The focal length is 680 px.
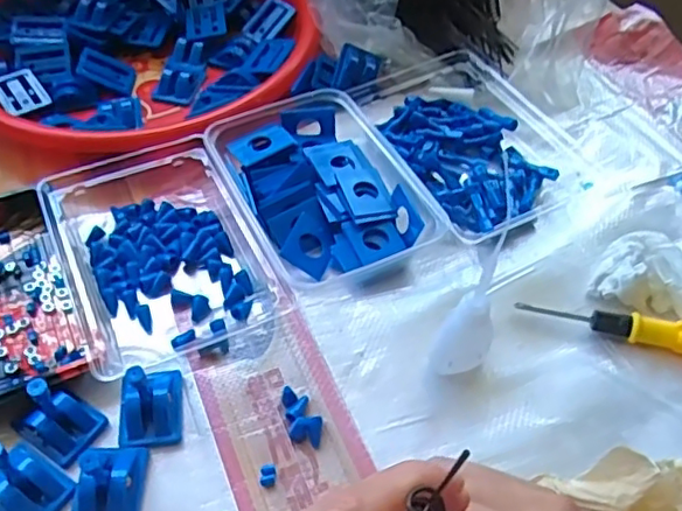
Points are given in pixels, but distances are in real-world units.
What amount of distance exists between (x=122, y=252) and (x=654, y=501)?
0.339 meters

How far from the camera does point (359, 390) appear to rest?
391 millimetres

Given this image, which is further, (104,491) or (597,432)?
(597,432)

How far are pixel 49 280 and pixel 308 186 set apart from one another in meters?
0.184

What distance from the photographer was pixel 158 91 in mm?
562

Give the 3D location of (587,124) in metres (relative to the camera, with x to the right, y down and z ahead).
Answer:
(0.196, -0.105, 0.545)

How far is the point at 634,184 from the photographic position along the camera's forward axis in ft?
1.664

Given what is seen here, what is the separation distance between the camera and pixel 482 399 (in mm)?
388

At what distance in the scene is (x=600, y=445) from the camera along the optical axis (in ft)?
1.215

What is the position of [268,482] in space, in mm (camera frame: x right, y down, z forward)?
(-38, 119, 354)

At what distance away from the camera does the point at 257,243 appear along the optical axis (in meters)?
0.440

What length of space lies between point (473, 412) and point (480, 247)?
0.125m

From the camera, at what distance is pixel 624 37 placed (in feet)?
1.960

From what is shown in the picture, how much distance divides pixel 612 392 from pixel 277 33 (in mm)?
406

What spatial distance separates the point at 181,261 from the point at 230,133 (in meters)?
0.104

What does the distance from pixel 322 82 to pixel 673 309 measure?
0.306 meters

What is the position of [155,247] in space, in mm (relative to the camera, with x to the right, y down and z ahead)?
(-124, -5, 449)

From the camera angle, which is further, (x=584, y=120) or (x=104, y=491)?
(x=584, y=120)

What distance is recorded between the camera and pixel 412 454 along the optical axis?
36.6 centimetres

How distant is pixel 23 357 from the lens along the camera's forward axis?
40.0cm

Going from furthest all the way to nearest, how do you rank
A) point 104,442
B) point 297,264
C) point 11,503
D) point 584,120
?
point 584,120 → point 297,264 → point 104,442 → point 11,503

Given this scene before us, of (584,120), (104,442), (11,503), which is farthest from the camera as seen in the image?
(584,120)
